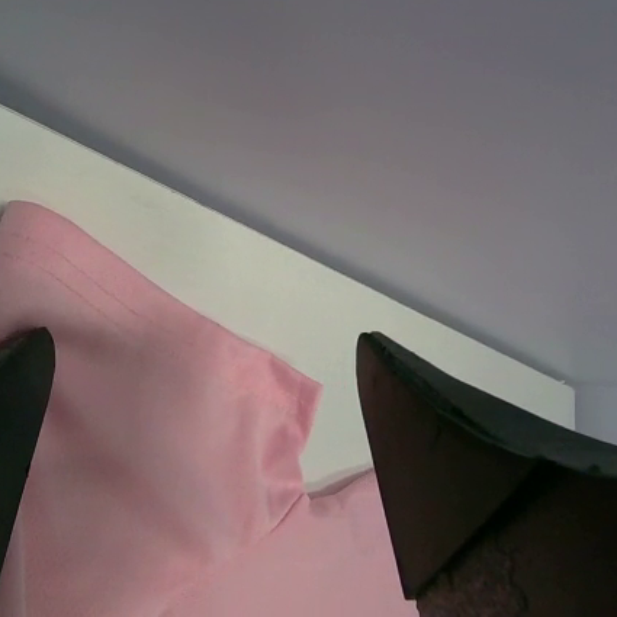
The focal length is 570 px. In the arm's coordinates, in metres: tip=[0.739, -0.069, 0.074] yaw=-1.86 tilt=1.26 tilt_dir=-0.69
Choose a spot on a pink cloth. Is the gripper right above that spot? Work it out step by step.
Pink cloth: pixel (167, 507)
Going straight down, the gripper lands at: (109, 344)
Gap right in the picture ~ 0.030 m
Gap up in the picture ~ -0.053 m
Picture right, in the arm's axes = (cos(yaw), sin(yaw)) = (cos(-1.86), sin(-1.86)) = (-0.285, -0.958)
Picture up, in the arm's axes = (-sin(yaw), cos(yaw)) = (0.958, -0.285)
Move = gap right * picture right + gap up * picture up = 0.030 * (-0.285, -0.958) + (-0.053) * (0.958, -0.285) = (-0.059, -0.014) m
New position = tip + move = (0.739, -0.069) + (-0.059, -0.014) = (0.680, -0.083) m
Distance to move = sqrt((-0.059)**2 + (-0.014)**2) = 0.061 m
Lined up (within 0.02 m)? 0.061 >= 0.02, so no
